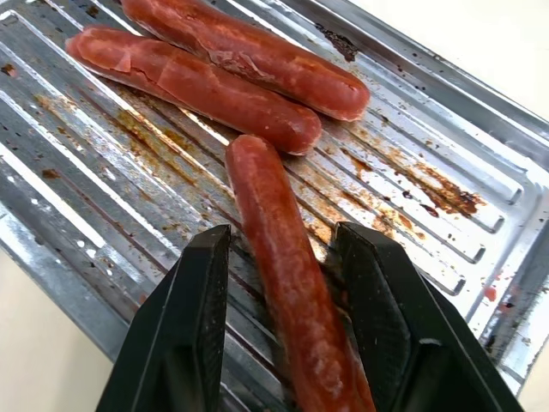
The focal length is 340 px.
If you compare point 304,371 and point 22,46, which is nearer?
point 304,371

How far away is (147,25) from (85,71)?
0.03 m

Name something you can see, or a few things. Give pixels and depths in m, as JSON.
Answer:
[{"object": "sausage", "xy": [283, 257], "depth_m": 0.090}]

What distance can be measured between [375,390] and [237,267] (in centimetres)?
5.0

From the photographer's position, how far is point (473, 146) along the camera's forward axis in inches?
4.69

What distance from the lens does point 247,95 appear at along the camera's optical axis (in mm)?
109

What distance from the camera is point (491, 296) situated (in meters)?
0.10

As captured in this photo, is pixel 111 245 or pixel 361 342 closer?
pixel 361 342

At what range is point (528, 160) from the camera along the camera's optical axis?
0.12 m

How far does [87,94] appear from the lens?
121 millimetres

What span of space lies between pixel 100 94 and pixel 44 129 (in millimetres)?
23

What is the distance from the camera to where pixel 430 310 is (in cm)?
6.2

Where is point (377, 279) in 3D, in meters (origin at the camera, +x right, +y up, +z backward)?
(0.023, -0.016, -0.072)

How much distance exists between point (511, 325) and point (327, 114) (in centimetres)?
8.5

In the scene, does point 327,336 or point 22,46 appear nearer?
point 327,336

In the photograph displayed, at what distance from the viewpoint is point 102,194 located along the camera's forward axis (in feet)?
0.36

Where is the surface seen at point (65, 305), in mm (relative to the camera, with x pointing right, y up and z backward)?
(-59, -29, -97)

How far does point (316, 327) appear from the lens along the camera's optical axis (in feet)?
0.28
